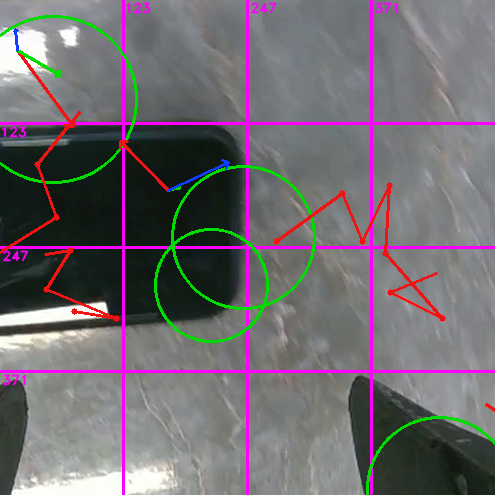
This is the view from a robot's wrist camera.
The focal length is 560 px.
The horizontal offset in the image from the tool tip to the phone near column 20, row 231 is 6.1cm to the left.
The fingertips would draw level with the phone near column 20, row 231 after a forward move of 7.6cm.
